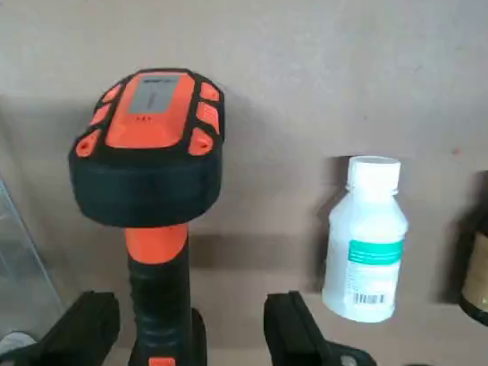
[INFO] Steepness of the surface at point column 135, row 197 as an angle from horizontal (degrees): 2
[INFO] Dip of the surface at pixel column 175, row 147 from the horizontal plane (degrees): 63
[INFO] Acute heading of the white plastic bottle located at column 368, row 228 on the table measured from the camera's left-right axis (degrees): 88
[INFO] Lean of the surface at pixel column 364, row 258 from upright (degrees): 72
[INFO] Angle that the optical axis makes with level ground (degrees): 75
